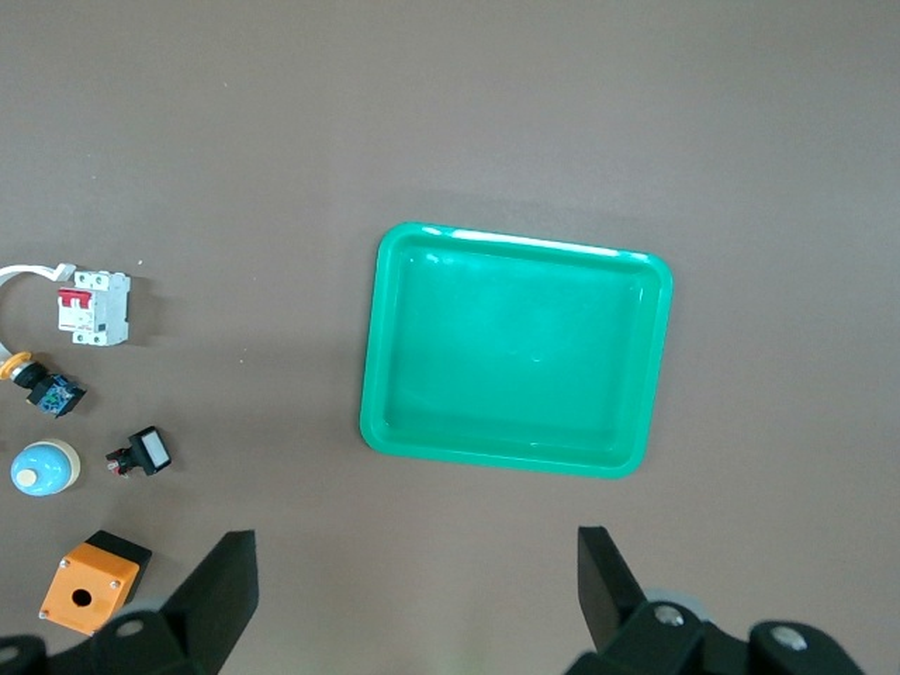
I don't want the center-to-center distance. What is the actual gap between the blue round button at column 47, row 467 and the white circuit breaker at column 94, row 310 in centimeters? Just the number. 14.1
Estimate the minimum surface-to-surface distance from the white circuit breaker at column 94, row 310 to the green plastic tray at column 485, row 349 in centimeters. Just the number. 27.1
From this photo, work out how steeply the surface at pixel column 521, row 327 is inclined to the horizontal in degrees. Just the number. 0
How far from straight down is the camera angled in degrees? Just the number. 7
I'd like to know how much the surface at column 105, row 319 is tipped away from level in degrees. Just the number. 85
